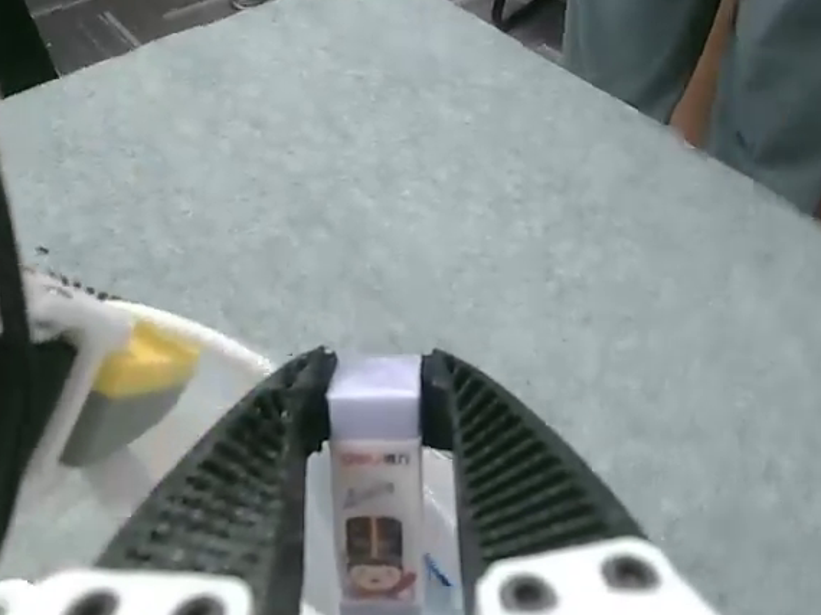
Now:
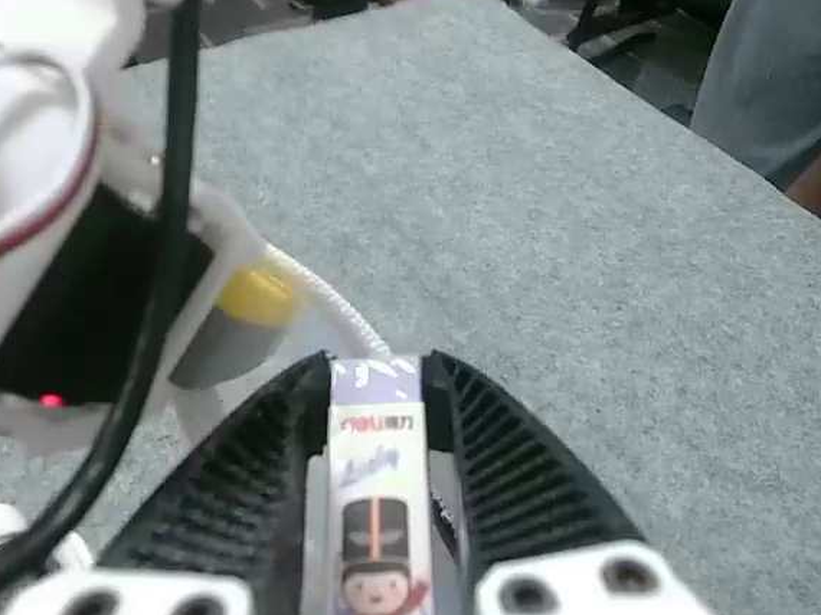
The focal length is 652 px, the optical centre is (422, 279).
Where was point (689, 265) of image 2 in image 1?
[610, 228]
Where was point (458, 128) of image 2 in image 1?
[378, 115]
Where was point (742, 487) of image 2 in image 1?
[670, 437]
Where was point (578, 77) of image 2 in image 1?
[490, 46]
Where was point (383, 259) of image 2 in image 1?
[316, 259]
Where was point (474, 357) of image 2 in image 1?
[412, 346]
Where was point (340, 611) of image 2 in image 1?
moved
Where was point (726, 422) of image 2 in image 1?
[652, 377]
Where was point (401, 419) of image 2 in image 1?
moved
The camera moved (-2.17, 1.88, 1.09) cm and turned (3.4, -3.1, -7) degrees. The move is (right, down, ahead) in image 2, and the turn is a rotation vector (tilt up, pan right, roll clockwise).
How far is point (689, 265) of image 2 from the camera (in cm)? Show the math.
Match in image 1: (610, 228)
Lens distortion: small
Without the rotation = (610, 228) rotated by (-3.4, 3.1, 7) degrees = (651, 292)
Disparity in x = 651 − 689 = -38 px
Pixels from centre = 651 − 422 = 229 px
Depth = (focal length × move right − pixels from centre × move ahead) / disparity = (652 × (-2.17) − 229 × 1.09) / (-38) = (-1414.84 − 249.61) / (-38) = -1664.45 / (-38) = 43.8 cm
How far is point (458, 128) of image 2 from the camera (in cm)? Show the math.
Match in image 1: (378, 115)
Lens distortion: small
Without the rotation = (378, 115) rotated by (-3.4, 3.1, 7) degrees = (431, 154)
Disparity in x = 431 − 458 = -27 px
Pixels from centre = 431 − 422 = 9 px
Depth = (focal length × move right − pixels from centre × move ahead) / disparity = (652 × (-2.17) − 9 × 1.09) / (-27) = (-1414.84 − 9.81) / (-27) = -1424.65 / (-27) = 52.8 cm
